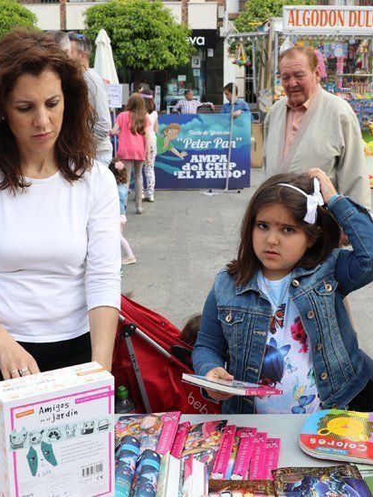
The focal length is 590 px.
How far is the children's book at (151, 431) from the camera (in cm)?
164.8
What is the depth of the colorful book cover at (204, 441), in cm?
162.7
